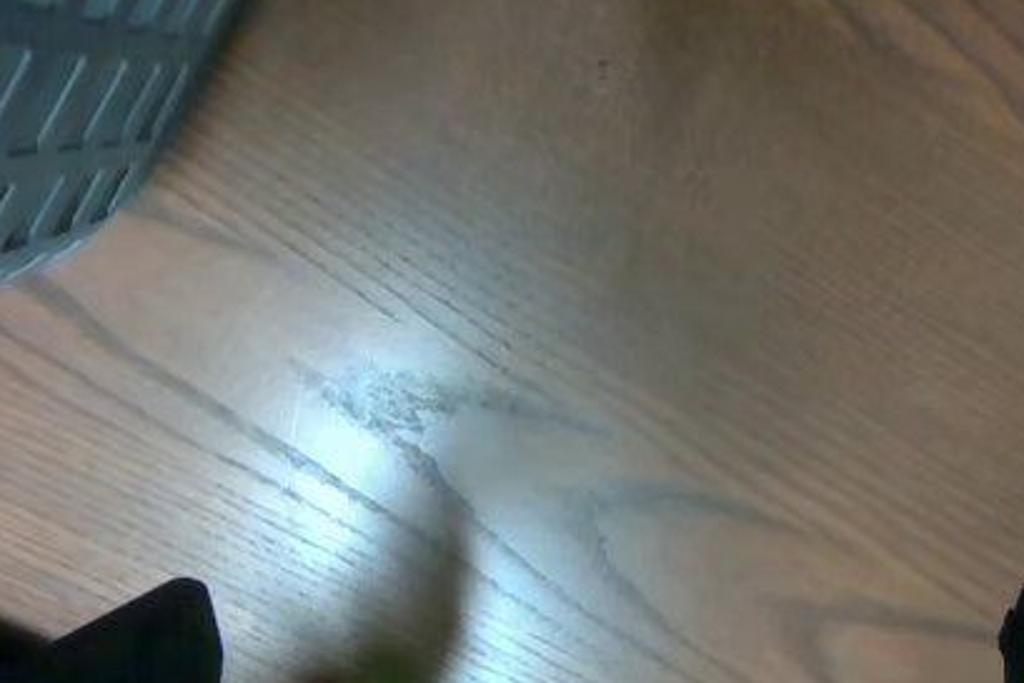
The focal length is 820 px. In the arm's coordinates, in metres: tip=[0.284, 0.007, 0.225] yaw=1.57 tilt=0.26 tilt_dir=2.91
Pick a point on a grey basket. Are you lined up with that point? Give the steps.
Grey basket: at (16, 11)
Where the gripper would land: (565, 305)
Error right in the image: about -0.111 m
Error up in the image: about 0.083 m
Image right, in the arm's axes = (cos(yaw), sin(yaw)) = (cos(1.57), sin(1.57)) = (0.001, 1.000)
Image up, in the arm's axes = (-sin(yaw), cos(yaw)) = (-1.000, 0.001)
Move = error right * image right + error up * image up = -0.111 * (0.001, 1.000) + 0.083 * (-1.000, 0.001) = (-0.083, -0.111) m
New position = tip + move = (0.284, 0.007) + (-0.083, -0.111) = (0.201, -0.104) m
Distance to move = sqrt((-0.083)^2 + (-0.111)^2) = 0.139 m
Lined up (within 0.02 m)? 0.139 >= 0.02, so no
